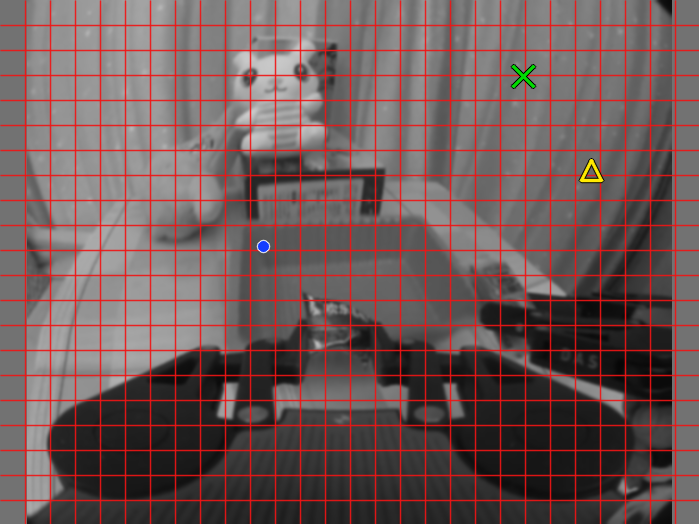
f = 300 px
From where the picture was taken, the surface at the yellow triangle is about 73.1 centimeters away.
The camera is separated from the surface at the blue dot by 39.2 centimeters.
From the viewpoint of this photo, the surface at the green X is 57.7 centimeters away.
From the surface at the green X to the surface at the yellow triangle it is 44.3 centimeters.
